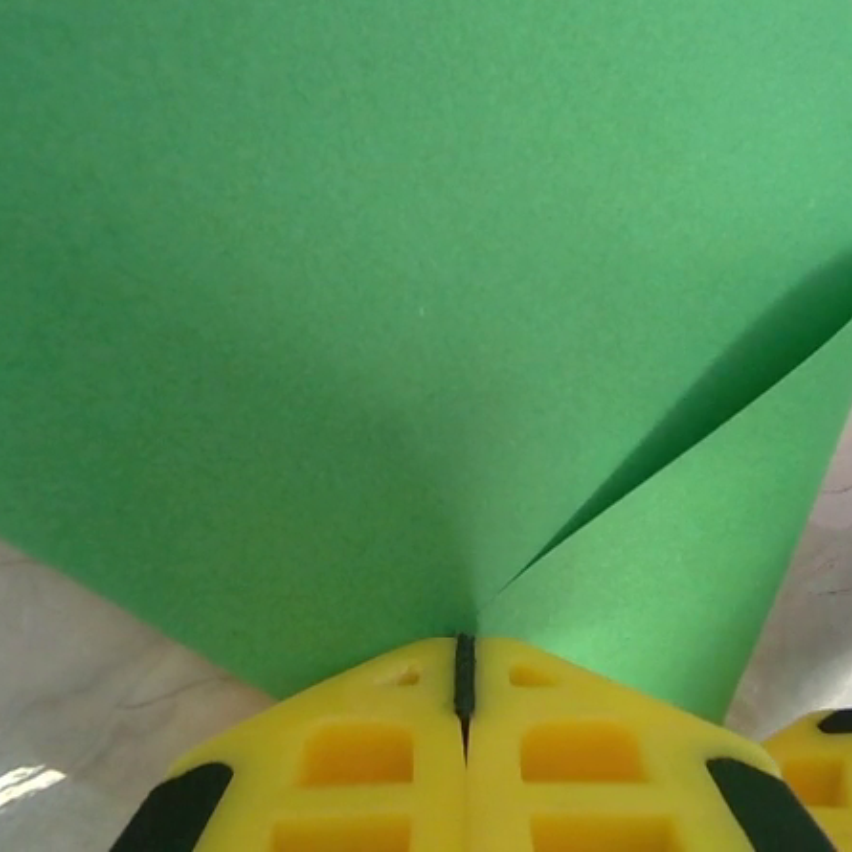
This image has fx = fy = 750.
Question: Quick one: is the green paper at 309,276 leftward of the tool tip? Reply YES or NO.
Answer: YES

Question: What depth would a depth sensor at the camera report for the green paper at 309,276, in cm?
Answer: 6.5 centimeters

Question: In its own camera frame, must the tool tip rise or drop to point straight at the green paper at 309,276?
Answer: up

